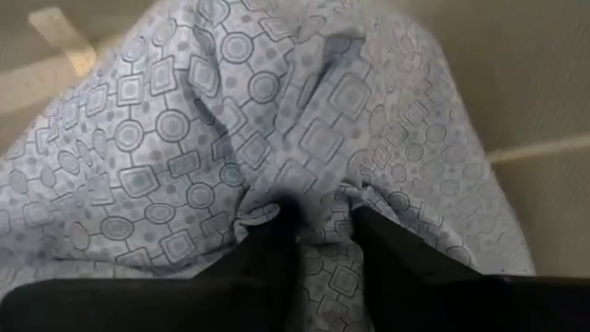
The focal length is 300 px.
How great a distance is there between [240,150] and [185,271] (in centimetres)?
4.2

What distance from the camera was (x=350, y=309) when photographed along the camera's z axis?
0.088 metres

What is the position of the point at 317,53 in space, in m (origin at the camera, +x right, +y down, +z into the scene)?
(0.005, -0.030, 0.079)

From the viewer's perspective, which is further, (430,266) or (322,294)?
(322,294)

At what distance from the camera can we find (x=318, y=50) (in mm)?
79

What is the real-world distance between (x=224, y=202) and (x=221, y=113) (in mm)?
26

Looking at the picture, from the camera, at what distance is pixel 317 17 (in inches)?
3.34

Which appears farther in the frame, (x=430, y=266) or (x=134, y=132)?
(x=134, y=132)

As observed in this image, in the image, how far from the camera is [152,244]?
90 millimetres

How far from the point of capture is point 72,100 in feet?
0.298

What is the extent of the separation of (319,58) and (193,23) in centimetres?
3.6

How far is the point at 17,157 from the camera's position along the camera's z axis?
9.2 centimetres

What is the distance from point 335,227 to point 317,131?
29 mm

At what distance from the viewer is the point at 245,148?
0.269ft

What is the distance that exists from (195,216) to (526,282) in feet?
0.260

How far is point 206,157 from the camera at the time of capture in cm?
8.6

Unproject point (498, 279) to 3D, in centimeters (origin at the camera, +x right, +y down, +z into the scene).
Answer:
(2.7, 1.5, 3.9)

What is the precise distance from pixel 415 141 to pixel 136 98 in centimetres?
9.3

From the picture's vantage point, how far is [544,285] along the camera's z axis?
3.7 centimetres

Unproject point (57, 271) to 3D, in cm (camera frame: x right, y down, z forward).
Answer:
(-7.3, 3.1, 9.1)
